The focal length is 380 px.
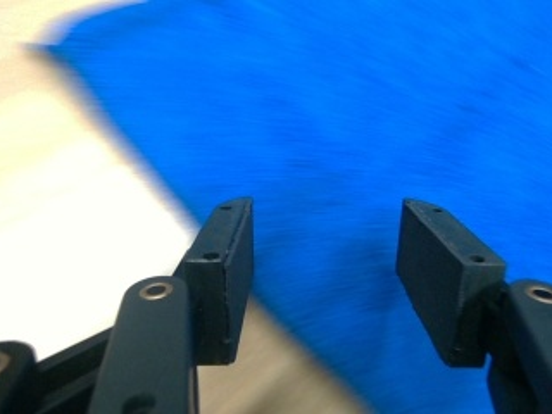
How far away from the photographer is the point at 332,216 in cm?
12.9

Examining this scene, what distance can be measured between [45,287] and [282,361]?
0.072 m

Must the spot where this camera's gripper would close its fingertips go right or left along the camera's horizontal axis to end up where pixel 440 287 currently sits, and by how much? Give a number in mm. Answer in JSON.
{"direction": "right", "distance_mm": 20}

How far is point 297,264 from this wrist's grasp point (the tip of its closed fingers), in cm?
1.6

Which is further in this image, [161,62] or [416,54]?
[416,54]

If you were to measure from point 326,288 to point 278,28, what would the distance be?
11.9 centimetres

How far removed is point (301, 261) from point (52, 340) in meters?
0.074

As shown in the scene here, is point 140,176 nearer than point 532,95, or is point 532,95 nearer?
point 140,176

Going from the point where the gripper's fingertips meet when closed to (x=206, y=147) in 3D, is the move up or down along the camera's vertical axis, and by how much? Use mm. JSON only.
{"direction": "up", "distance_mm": 29}

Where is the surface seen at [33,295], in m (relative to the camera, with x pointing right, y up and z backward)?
(-0.069, -0.025, -0.109)

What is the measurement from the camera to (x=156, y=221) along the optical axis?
0.404 feet

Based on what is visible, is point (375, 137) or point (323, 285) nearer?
point (323, 285)

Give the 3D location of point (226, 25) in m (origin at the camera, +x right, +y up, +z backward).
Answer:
(-0.021, 0.080, -0.166)

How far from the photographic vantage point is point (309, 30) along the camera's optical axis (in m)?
0.172

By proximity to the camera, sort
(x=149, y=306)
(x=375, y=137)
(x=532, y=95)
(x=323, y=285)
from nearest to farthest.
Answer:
(x=149, y=306), (x=323, y=285), (x=375, y=137), (x=532, y=95)

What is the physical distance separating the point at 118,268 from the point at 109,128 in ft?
0.177

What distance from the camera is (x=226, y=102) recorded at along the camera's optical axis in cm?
14.5

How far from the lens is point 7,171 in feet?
0.417

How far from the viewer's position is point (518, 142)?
15.1 centimetres

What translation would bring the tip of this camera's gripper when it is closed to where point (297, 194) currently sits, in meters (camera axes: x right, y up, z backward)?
(-0.007, 0.012, -0.017)

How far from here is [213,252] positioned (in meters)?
0.072

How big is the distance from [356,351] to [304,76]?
0.356ft

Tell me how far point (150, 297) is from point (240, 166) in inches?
2.92

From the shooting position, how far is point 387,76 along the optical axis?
162 mm

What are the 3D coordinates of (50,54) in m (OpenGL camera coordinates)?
(-0.090, 0.061, -0.153)

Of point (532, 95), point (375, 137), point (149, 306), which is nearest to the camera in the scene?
point (149, 306)

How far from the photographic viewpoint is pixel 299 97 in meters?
0.151
